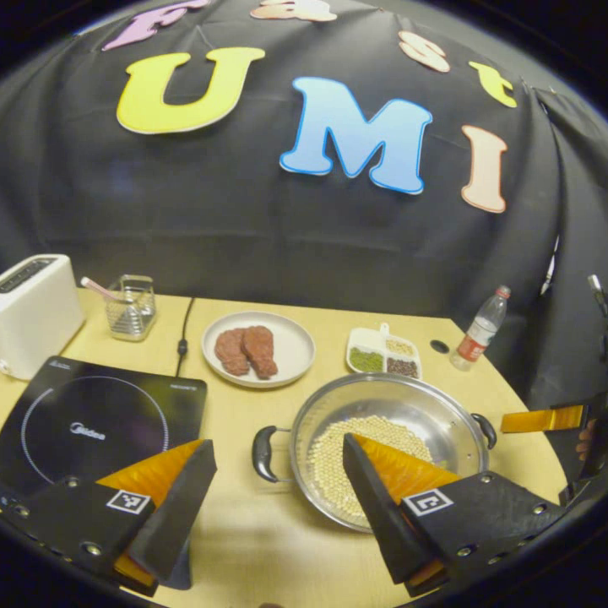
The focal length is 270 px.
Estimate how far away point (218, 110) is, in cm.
43.3
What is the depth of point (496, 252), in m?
0.720
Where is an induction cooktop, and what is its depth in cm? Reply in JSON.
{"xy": [99, 416], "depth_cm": 27.1}
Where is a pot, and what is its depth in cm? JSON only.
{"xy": [388, 395], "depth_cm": 39.8}
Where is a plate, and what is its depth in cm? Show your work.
Location: (294, 344)
Edges: (202, 349), (315, 349)
Apparent span = 315 − 202 = 113 px
True span ≈ 22.2 cm
Distance = focal length × true span / apparent span = 270 × 22.2 / 113 = 53.0 cm
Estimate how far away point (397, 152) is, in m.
0.532
